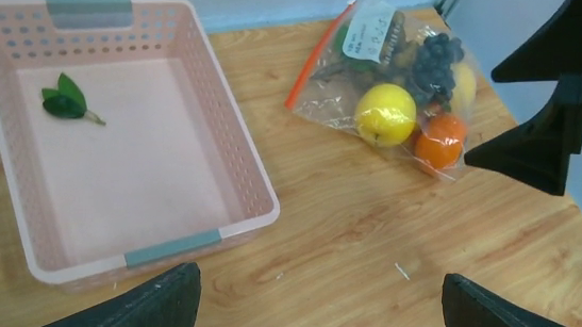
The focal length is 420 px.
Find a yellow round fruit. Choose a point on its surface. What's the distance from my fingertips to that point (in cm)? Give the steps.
Where the fingertips would meet: pixel (319, 278), depth ≈ 14.9 cm
Yellow round fruit: pixel (386, 110), depth ≈ 52.7 cm
Ahead = object depth - fingertip depth = 52.7 - 14.9 = 37.8 cm
Right of the fingertips ≈ 8.3 cm
Down from the fingertips ≈ -16.6 cm
Total distance = √(ahead² + right² + down²) = √(37.8² + 8.3² + (-16.6)²) = 42.1 cm
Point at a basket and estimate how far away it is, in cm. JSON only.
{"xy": [162, 187], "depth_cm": 45.6}
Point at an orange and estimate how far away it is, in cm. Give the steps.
Position in the image: (438, 147)
Edges: (424, 171), (457, 117)
Size in pixels = √((457 - 424)² + (171 - 117)²) = 63 px
True size ≈ 8.3 cm
Depth = focal length × true size / size in pixels = 420 × 8.3 / 63 = 55.3 cm
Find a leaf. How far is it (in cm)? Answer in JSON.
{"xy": [67, 88], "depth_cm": 45.1}
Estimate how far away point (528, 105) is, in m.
0.77
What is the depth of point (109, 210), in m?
0.43
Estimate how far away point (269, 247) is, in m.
0.47
